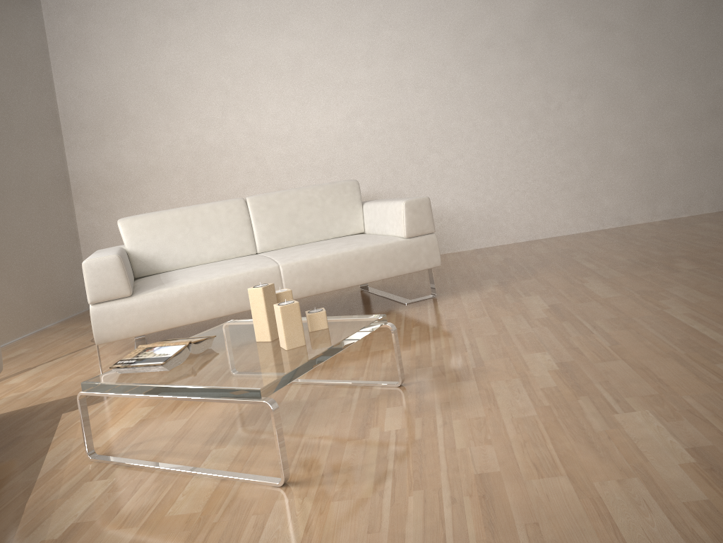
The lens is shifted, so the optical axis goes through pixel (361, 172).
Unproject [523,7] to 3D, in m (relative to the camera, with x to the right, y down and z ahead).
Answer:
(1.33, -1.35, 5.06)

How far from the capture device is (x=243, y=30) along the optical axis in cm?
527

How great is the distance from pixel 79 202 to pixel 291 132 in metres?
1.97

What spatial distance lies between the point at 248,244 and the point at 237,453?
1.89 m

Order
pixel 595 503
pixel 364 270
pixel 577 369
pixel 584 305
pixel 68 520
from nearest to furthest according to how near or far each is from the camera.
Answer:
pixel 595 503
pixel 68 520
pixel 577 369
pixel 584 305
pixel 364 270

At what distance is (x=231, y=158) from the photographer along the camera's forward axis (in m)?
5.28

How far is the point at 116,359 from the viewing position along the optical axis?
10.8ft

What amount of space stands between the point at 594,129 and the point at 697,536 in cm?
423

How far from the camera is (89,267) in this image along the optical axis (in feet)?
9.15

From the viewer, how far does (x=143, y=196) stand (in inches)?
211

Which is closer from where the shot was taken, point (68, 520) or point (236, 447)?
point (68, 520)

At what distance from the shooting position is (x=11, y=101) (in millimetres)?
4793

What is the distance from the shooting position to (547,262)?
13.1 feet

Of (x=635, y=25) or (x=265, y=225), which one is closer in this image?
(x=265, y=225)

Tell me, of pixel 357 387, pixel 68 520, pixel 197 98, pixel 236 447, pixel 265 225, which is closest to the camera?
pixel 68 520

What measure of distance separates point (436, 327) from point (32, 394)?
6.22 feet

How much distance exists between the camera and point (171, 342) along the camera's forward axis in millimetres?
2078

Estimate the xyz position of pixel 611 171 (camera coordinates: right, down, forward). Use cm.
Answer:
(203, -1, 501)

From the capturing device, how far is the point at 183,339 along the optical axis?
6.97 ft

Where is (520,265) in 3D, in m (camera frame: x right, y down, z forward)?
(1.04, 0.61, 4.05)

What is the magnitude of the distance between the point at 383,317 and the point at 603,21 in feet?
12.5

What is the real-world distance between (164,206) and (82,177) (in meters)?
0.78

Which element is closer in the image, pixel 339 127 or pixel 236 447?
pixel 236 447
